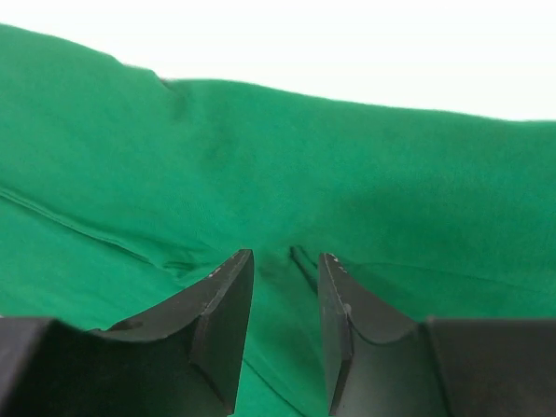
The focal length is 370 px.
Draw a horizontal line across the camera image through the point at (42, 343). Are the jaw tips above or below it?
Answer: In the camera image, the jaw tips are above the point at (42, 343).
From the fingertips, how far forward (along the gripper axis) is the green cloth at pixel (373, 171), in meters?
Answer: About 0.026 meters, forward only.
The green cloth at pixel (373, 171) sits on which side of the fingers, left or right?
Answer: Easy: right.
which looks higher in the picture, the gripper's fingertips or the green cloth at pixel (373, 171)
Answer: In the picture, the green cloth at pixel (373, 171) appears higher than the gripper's fingertips.
